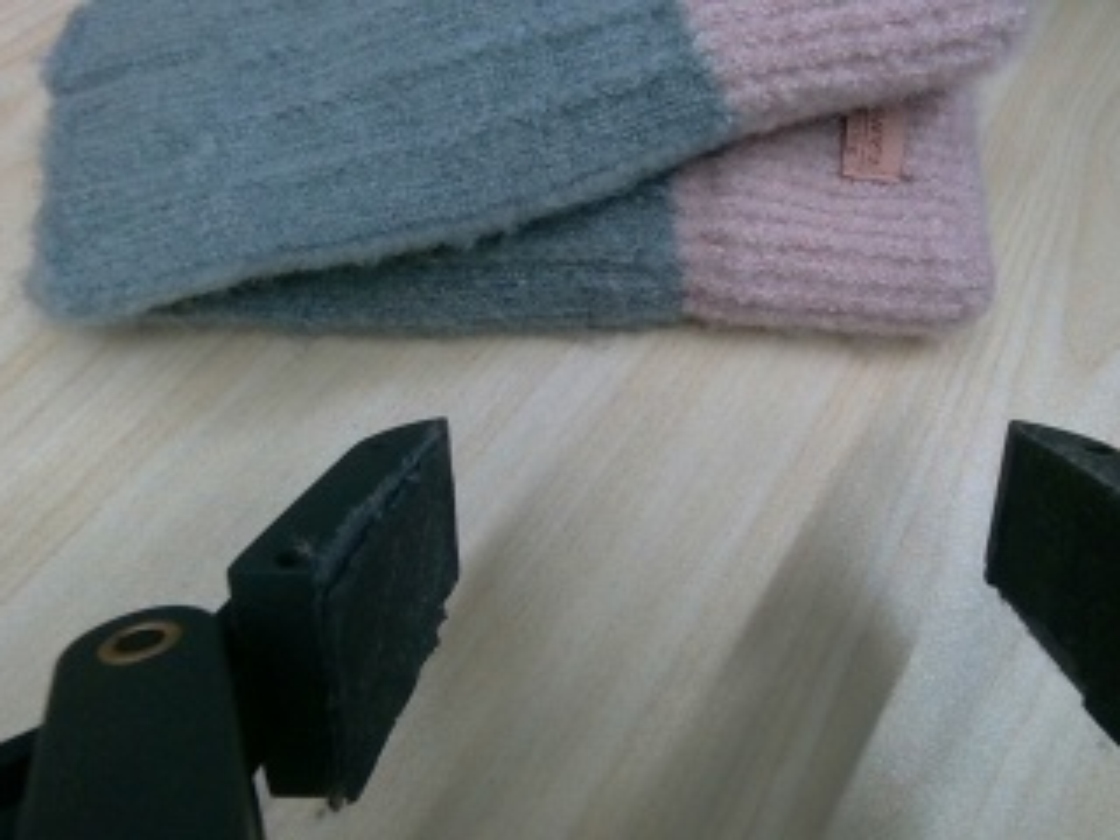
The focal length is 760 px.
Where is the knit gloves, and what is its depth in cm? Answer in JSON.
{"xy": [509, 159], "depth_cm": 11.6}
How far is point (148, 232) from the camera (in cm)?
11.4
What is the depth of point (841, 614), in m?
0.117
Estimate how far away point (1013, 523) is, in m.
0.089
